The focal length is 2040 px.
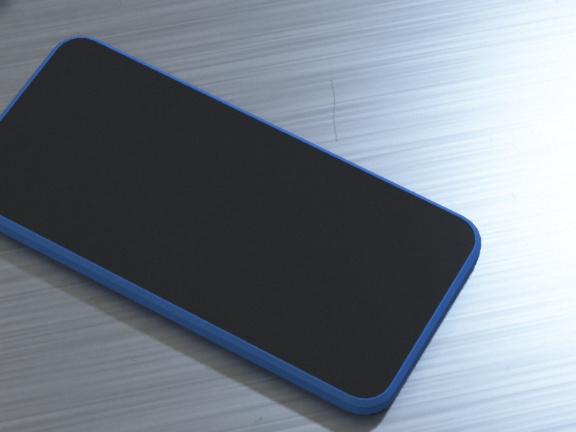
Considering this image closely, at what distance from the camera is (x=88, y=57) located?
0.65 metres

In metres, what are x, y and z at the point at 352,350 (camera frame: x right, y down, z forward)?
(0.019, 0.039, 0.597)

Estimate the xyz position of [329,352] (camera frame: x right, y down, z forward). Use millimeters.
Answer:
(12, 40, 597)

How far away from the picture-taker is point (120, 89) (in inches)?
25.39

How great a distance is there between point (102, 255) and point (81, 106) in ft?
0.18

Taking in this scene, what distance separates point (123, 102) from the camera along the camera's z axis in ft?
2.11

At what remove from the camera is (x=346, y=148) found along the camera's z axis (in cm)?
64.5

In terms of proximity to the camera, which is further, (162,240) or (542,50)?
(542,50)

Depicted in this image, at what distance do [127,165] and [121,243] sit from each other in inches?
1.10

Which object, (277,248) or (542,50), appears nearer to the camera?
(277,248)

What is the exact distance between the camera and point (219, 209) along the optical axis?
62.2 centimetres

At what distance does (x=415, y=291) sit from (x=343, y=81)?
8.5 centimetres

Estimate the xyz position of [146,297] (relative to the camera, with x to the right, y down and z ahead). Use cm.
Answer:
(-4.2, 2.4, 60.7)

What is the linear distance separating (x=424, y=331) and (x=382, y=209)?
44mm

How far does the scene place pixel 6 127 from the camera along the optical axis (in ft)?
2.09

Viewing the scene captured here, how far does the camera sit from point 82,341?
23.87 inches

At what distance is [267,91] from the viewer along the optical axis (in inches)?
25.82

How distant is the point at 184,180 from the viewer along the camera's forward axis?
2.058 feet

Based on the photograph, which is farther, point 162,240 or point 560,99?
point 560,99

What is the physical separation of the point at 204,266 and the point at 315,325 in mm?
39

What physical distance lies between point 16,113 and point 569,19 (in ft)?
0.60
